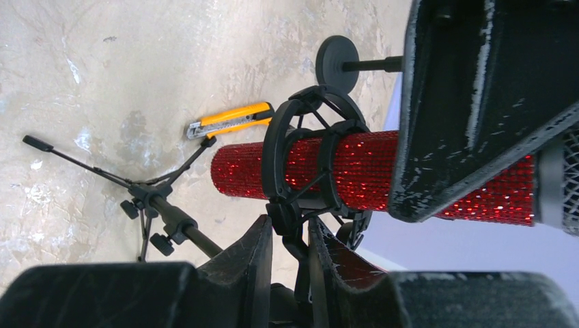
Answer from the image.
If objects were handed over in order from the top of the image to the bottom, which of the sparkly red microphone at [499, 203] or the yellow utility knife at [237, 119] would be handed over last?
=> the sparkly red microphone
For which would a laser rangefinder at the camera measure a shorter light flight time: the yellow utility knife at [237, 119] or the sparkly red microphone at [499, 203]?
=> the sparkly red microphone
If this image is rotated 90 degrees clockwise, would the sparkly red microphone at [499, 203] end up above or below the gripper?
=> below
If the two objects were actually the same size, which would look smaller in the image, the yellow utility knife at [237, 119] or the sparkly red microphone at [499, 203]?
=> the yellow utility knife
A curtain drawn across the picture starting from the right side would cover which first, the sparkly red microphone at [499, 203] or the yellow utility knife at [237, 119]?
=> the sparkly red microphone
